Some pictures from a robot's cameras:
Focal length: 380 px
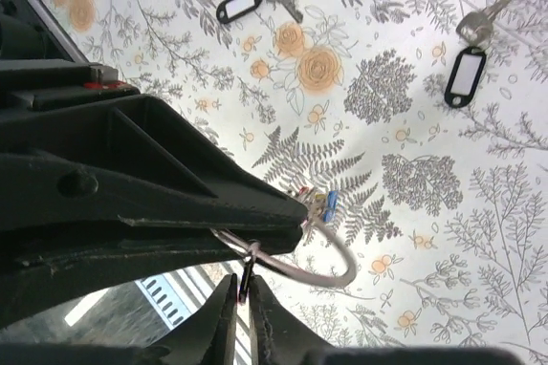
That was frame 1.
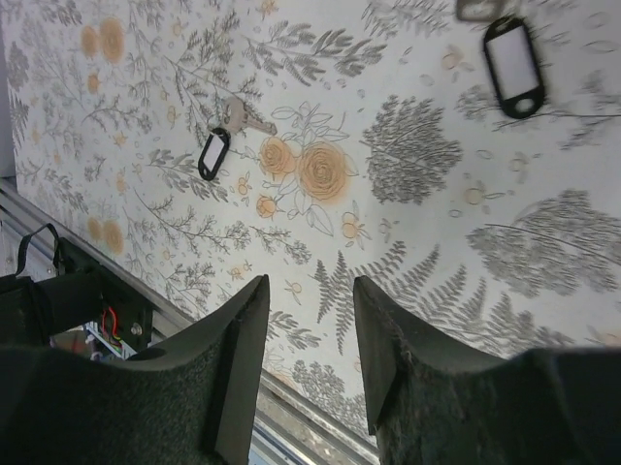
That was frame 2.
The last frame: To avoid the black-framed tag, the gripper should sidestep right.
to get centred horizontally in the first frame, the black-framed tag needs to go left.
